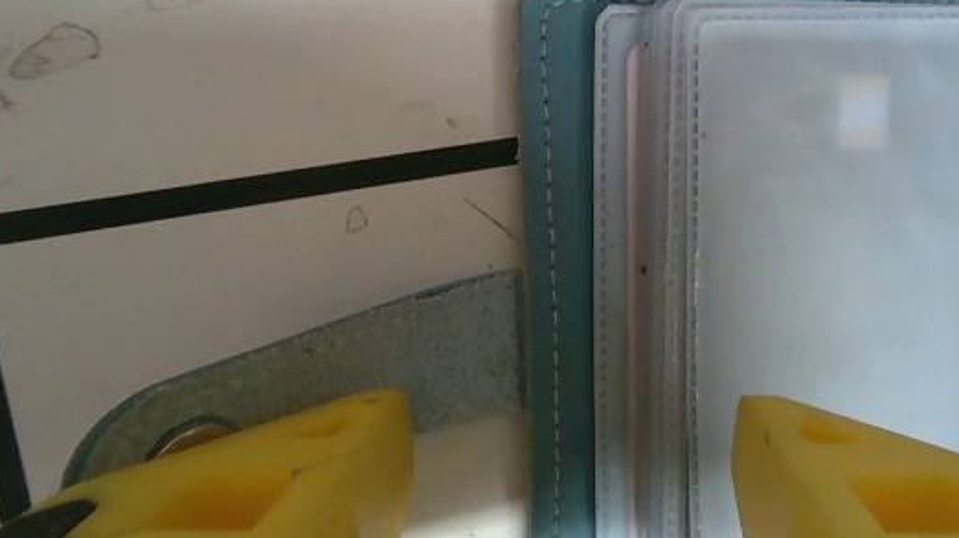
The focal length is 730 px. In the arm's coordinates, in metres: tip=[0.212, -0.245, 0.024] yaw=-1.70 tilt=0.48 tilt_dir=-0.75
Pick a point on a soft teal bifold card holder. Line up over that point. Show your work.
Soft teal bifold card holder: pixel (559, 4)
Spot straight below the gripper: (548, 393)
Gap right in the image ≈ 0.002 m
Gap up in the image ≈ 0.056 m
Image right, in the arm's axes = (cos(yaw), sin(yaw)) = (cos(-1.70), sin(-1.70)) = (-0.129, -0.992)
Image up, in the arm's axes = (-sin(yaw), cos(yaw)) = (0.992, -0.129)
Move = gap right · image right + gap up · image up = 0.002 · (-0.129, -0.992) + 0.056 · (0.992, -0.129) = (0.055, -0.009) m
Target = tip + move = (0.212, -0.245) + (0.055, -0.009) = (0.267, -0.254) m
Distance to move = √(0.055² + (-0.009)²) = 0.056 m
Lined up before the move (within 0.02 m)? 0.056 ≥ 0.02, so no
